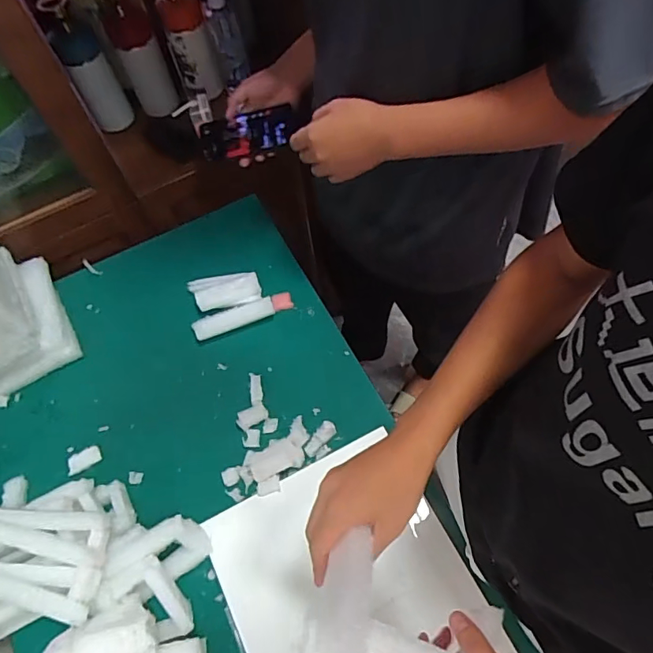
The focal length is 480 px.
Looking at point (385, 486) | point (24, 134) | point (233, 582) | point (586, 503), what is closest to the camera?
point (586, 503)

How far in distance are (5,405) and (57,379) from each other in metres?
0.082

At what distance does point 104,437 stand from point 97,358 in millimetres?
133

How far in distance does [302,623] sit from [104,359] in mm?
497

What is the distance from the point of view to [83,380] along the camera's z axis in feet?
2.508

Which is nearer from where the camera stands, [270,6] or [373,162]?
[373,162]

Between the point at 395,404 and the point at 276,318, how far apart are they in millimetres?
717

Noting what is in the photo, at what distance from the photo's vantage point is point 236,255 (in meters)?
0.871

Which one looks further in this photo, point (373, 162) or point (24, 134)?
point (24, 134)

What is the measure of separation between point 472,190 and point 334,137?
200mm

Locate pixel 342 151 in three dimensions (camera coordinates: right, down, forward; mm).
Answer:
(20, -203, 576)

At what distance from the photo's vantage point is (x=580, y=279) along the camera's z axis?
0.397 metres

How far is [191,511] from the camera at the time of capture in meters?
0.659

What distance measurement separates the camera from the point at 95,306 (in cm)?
83.0

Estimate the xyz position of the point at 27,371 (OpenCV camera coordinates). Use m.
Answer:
(-0.462, 0.072, 0.754)

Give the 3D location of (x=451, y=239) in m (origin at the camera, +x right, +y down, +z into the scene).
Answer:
(0.187, -0.128, 0.716)

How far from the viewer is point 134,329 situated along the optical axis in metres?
0.803

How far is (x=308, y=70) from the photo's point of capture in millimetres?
760

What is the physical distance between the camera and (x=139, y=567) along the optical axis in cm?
55.7

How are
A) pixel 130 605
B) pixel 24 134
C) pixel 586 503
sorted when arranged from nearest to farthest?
pixel 586 503 → pixel 130 605 → pixel 24 134

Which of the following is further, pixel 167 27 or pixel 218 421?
pixel 167 27

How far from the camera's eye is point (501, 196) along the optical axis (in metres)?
0.660

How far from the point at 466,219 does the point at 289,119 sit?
1.135 feet
